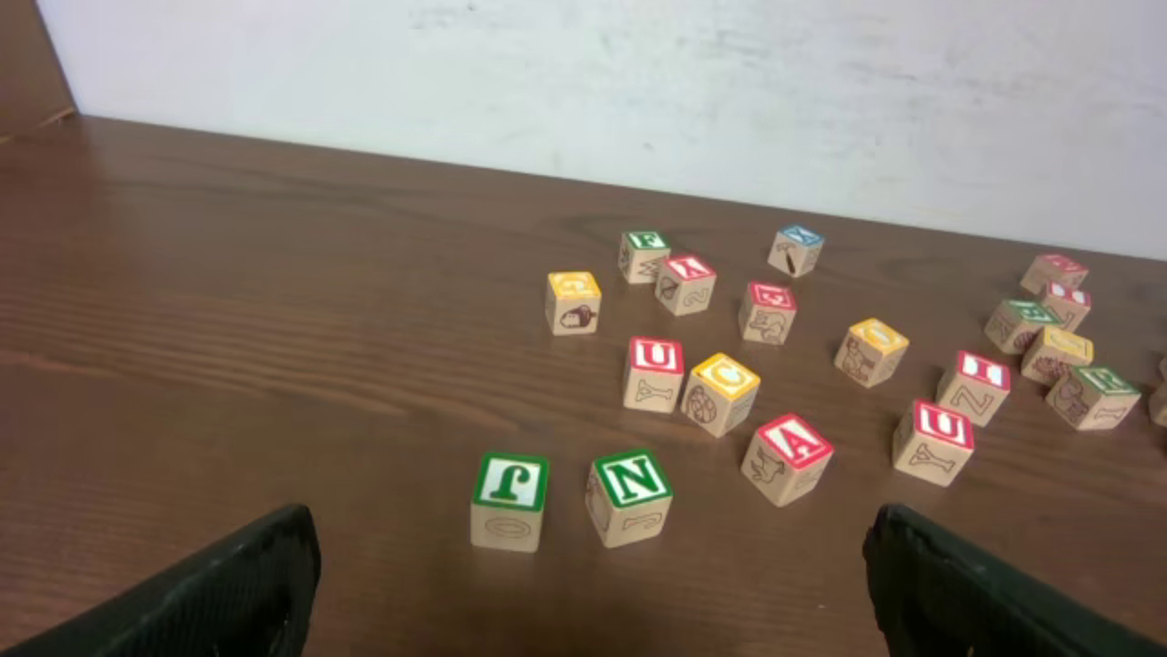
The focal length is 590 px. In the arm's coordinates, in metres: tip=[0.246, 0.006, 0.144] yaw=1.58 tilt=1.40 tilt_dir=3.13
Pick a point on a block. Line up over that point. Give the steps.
Block: at (629, 493)
Spot straight below the gripper: below the image
Offset right in the image ~ 0.035 m
Offset up in the image ~ 0.111 m
Image right, in the arm's axes = (cos(yaw), sin(yaw)) = (cos(1.58), sin(1.58)) = (-0.009, 1.000)
Image up, in the arm's axes = (-sin(yaw), cos(yaw)) = (-1.000, -0.009)
Move = offset right * image right + offset up * image up = 0.035 * (-0.009, 1.000) + 0.111 * (-1.000, -0.009) = (-0.111, 0.034) m
Target = tip + move = (0.246, 0.006) + (-0.111, 0.034) = (0.135, 0.040) m
Distance to move = sqrt((-0.111)**2 + 0.034**2) = 0.116 m
Lined up before the move (within 0.02 m)? 0.116 >= 0.02, so no
